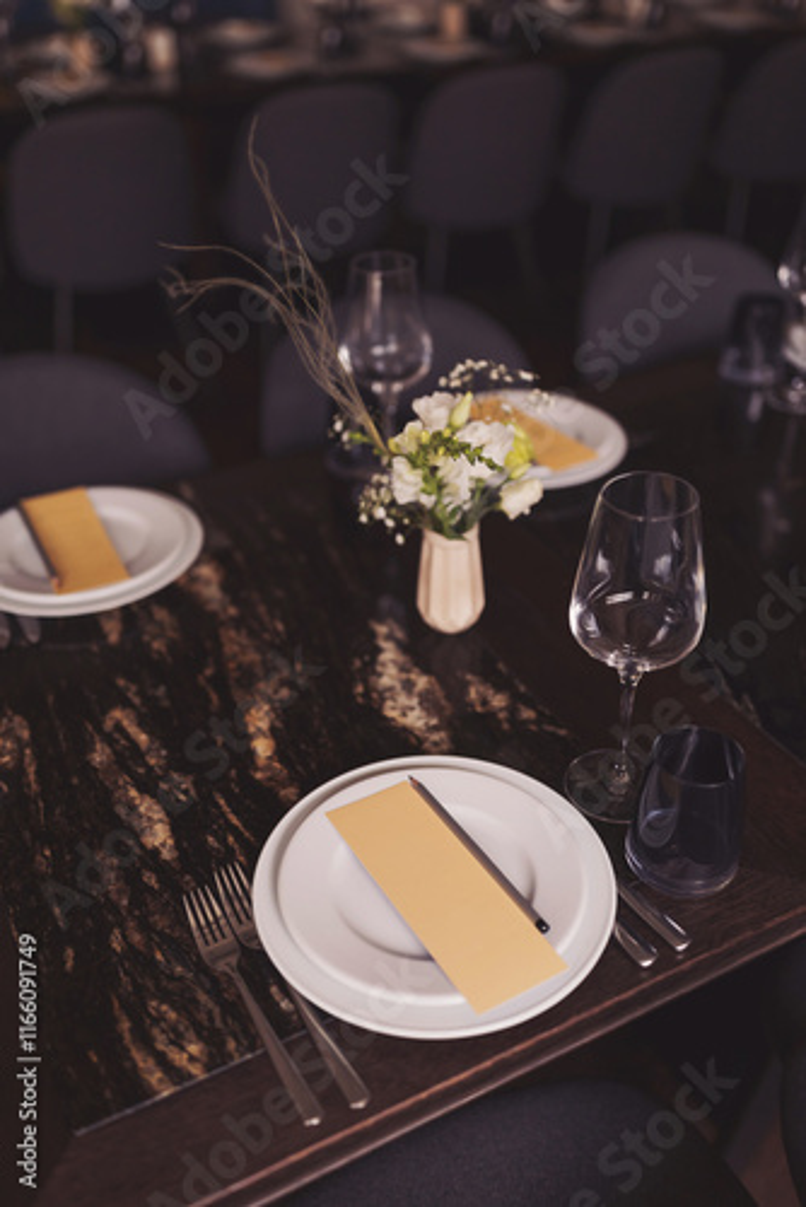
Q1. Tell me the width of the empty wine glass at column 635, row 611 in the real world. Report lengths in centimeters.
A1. 9.3 centimeters

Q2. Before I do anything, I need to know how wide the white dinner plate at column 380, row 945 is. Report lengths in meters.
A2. 0.237 meters

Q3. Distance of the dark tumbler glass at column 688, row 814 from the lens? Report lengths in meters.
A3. 1.191 meters

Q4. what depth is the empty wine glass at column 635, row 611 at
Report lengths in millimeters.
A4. 1279 millimeters

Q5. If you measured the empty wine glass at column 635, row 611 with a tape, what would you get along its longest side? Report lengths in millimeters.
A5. 244 millimeters

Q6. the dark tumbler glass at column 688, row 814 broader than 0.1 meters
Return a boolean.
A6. False

